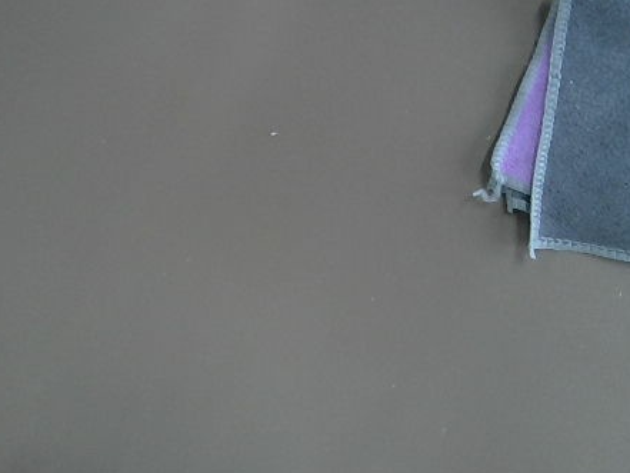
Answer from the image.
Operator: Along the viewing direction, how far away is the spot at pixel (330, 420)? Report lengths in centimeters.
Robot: Depth: 35.1cm.
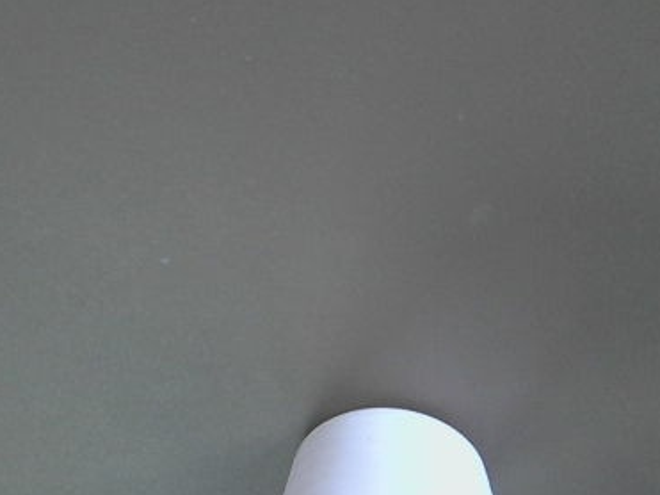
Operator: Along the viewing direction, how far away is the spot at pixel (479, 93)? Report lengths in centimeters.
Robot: Depth: 19.0cm.
